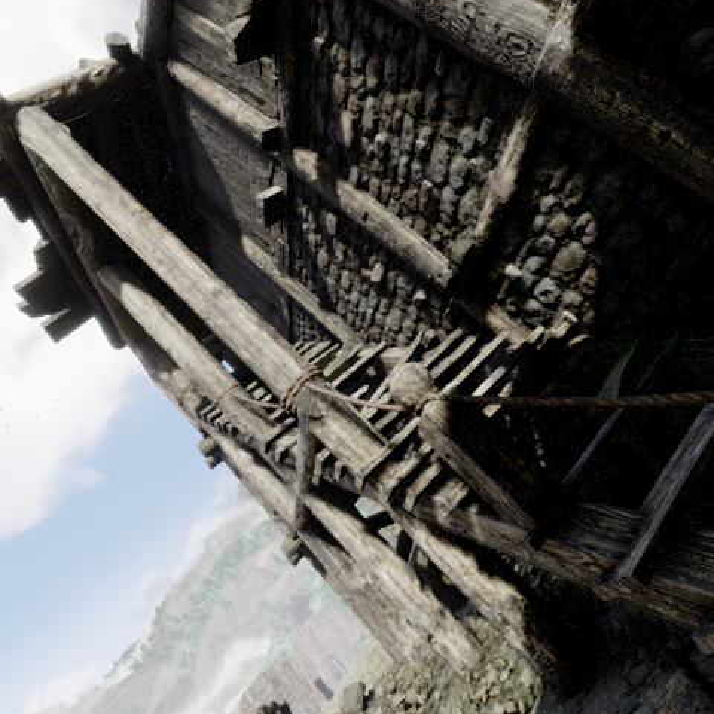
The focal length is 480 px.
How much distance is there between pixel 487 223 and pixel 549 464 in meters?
3.23

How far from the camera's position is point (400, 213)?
17.4ft

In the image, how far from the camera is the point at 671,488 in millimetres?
2233

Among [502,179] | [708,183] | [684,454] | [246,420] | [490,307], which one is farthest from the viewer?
[246,420]

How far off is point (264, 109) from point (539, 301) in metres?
4.21

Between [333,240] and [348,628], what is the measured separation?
190 feet

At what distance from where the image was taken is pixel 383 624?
7.66m

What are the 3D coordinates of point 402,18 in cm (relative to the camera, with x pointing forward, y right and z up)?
(389, 39, 275)

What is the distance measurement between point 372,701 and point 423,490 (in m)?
7.92

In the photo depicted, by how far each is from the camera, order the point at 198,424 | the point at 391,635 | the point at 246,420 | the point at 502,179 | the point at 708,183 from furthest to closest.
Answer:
the point at 198,424 > the point at 391,635 > the point at 246,420 > the point at 502,179 > the point at 708,183

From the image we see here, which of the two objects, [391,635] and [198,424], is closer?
[391,635]

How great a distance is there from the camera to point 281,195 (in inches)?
266

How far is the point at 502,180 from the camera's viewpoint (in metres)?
3.91

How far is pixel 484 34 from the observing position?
10.8ft

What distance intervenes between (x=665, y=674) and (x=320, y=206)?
5.86m

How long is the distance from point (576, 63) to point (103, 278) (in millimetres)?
7308

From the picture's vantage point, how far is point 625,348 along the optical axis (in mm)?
3797

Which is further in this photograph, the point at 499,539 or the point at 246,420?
the point at 246,420

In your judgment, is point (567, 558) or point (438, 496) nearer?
point (567, 558)

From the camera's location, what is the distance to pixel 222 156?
24.7 feet

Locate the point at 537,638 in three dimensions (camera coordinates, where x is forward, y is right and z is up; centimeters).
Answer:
(352, 140, -218)

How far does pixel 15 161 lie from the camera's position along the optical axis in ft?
21.6

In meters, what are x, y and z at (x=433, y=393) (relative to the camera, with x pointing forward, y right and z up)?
(2.86, 0.48, -0.22)
